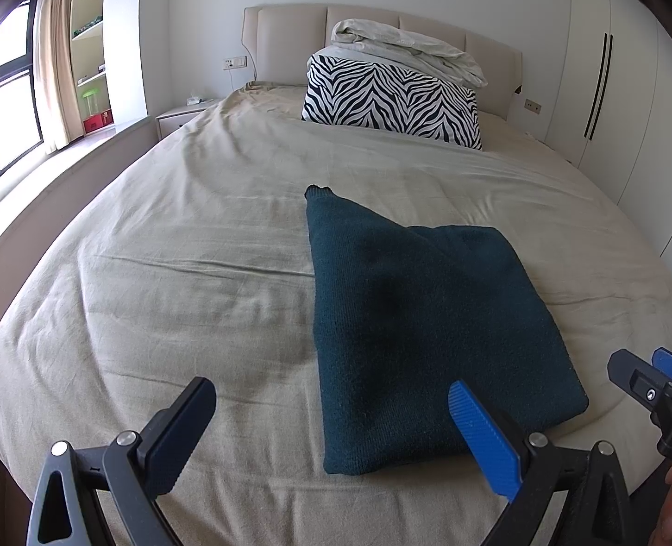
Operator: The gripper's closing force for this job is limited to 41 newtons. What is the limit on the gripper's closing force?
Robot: The closing force is limited to 41 newtons.
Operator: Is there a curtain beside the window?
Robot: Yes, there is.
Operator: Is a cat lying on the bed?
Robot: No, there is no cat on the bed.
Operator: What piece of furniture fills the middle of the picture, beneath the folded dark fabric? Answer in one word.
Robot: Bed
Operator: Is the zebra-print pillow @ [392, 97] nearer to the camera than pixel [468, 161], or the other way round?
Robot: Pixel [468, 161].
